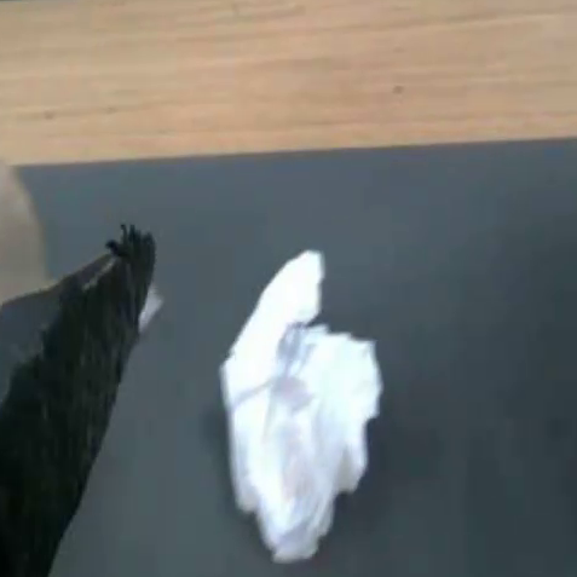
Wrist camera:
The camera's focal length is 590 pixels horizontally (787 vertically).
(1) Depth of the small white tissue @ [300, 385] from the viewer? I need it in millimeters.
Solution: 183 millimeters
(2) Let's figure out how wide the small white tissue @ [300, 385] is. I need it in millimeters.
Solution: 47 millimeters
